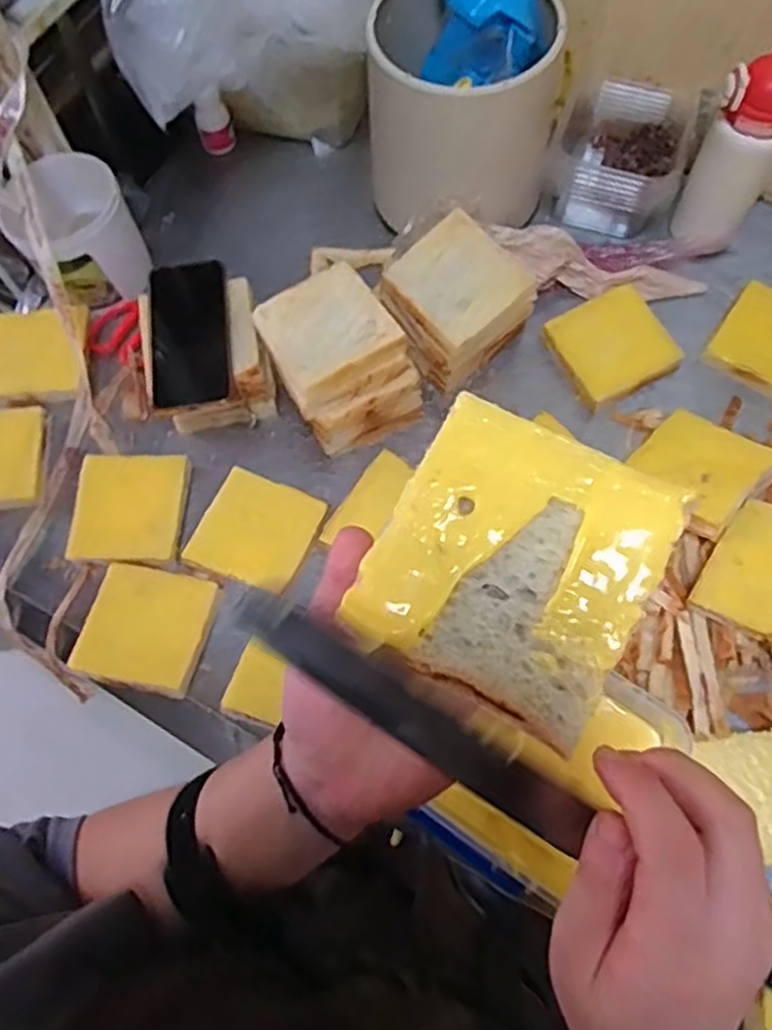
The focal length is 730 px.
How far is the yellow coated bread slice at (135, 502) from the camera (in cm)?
71.7
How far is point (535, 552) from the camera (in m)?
0.28
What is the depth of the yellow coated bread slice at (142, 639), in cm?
66.9
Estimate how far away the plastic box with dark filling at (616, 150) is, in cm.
80.9
